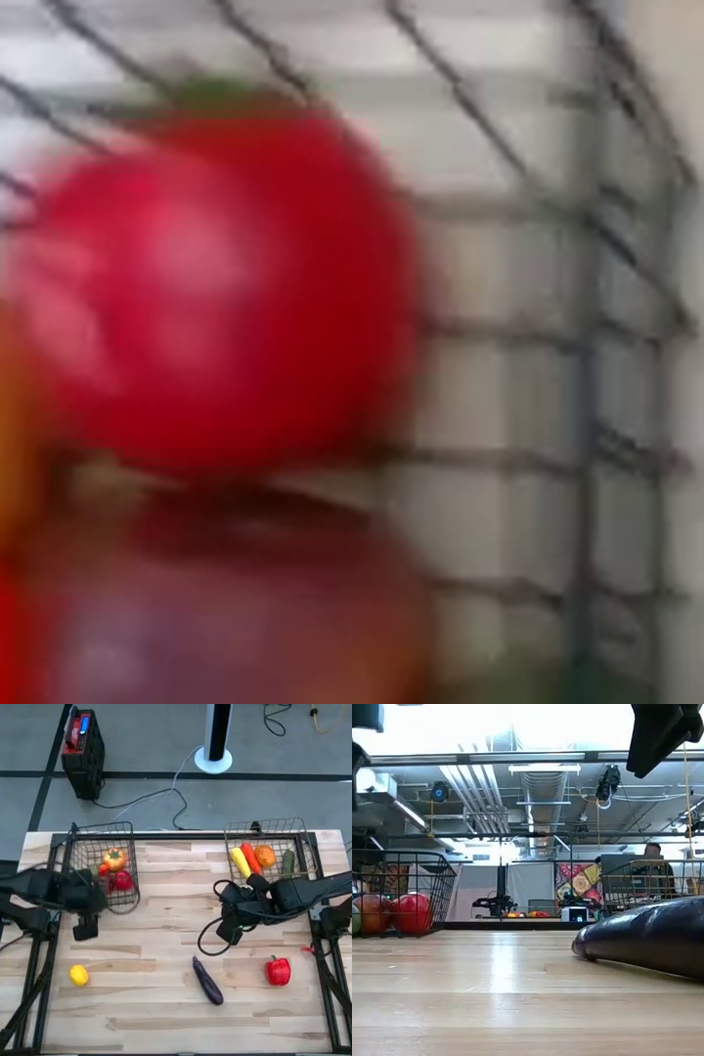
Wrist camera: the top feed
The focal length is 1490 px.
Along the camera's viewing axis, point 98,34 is 356 mm out.
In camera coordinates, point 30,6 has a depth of 364 mm.
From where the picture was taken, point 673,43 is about 293 mm away.
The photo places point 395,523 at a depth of 309 mm.
